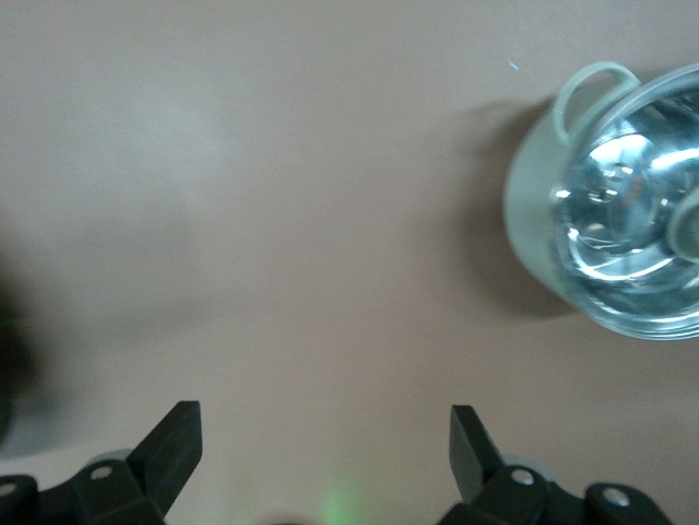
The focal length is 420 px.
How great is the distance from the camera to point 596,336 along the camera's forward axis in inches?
21.71

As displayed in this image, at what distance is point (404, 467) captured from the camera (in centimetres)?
62.6

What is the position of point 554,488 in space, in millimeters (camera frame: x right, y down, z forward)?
(51, 56, 106)

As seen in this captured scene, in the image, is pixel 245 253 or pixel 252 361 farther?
pixel 252 361

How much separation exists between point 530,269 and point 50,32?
0.581 m

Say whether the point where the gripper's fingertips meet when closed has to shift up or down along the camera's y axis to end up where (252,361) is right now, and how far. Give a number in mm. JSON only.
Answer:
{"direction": "down", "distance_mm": 66}

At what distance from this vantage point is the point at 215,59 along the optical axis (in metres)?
0.457

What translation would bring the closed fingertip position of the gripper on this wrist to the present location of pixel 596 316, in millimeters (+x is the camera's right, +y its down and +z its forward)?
(245, -15, 240)

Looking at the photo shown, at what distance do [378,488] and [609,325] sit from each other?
418 mm

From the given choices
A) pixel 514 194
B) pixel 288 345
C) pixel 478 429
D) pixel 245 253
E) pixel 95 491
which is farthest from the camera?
pixel 288 345

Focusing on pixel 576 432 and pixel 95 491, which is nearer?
pixel 95 491

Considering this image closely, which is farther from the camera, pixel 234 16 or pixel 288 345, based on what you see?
pixel 288 345

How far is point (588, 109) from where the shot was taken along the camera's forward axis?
35.4 centimetres

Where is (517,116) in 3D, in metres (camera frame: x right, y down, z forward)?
(0.183, -0.168, 0.470)

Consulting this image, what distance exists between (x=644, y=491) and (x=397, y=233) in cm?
55.2

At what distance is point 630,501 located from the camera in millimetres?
93

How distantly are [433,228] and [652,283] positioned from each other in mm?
241

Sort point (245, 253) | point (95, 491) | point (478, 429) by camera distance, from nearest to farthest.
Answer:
1. point (95, 491)
2. point (478, 429)
3. point (245, 253)

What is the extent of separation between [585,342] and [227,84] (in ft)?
1.789

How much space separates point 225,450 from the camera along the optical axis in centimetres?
62.2

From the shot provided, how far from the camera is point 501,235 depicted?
513 millimetres

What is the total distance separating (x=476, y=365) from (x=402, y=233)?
0.211m

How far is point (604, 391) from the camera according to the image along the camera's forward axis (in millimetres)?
577

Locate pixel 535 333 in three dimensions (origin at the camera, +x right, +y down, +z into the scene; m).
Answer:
(0.239, 0.086, 0.552)

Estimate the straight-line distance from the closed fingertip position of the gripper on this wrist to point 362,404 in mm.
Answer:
447

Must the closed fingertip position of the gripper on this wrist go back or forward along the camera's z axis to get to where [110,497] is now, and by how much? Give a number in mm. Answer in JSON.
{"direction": "back", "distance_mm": 71}

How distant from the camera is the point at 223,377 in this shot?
58.3 cm
